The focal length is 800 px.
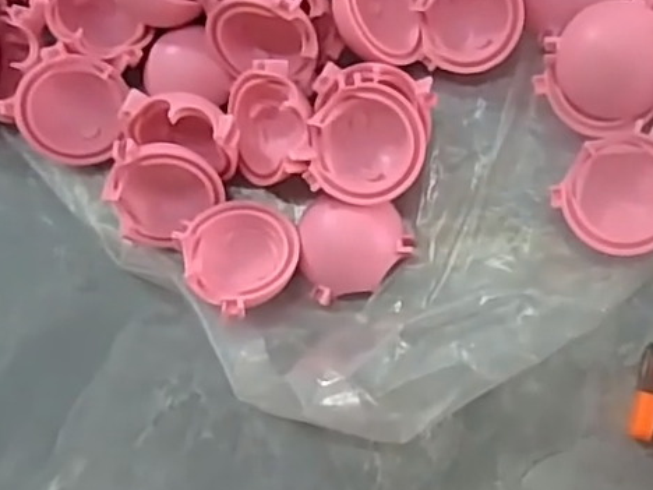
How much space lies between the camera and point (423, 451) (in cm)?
20.2

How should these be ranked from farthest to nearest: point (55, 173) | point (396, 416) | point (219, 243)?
point (55, 173)
point (219, 243)
point (396, 416)

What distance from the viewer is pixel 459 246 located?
0.665 feet

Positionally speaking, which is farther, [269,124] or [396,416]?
[269,124]

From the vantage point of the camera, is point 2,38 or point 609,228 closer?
point 609,228

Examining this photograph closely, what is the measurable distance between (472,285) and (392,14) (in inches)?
3.09

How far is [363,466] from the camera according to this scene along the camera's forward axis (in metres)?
0.204

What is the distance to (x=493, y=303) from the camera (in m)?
0.189

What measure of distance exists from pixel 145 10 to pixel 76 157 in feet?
0.147

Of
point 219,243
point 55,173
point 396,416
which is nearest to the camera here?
point 396,416

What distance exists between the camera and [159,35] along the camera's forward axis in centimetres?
22.7

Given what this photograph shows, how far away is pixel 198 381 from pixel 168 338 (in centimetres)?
1.5

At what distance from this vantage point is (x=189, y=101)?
20.4 cm

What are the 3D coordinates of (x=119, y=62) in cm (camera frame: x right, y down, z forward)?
(-5.6, -5.0, 22.1)

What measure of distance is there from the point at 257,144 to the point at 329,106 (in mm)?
28

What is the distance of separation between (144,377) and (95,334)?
0.019 m

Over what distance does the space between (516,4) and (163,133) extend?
0.099m

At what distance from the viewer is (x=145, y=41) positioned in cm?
22.5

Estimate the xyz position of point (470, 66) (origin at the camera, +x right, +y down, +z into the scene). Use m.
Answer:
(0.039, -0.048, 0.209)

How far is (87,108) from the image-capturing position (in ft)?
0.748

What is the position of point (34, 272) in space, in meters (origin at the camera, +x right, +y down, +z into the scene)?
(-0.081, 0.007, 0.230)

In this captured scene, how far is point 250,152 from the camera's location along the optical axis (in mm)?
218

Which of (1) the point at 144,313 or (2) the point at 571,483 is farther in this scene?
(1) the point at 144,313
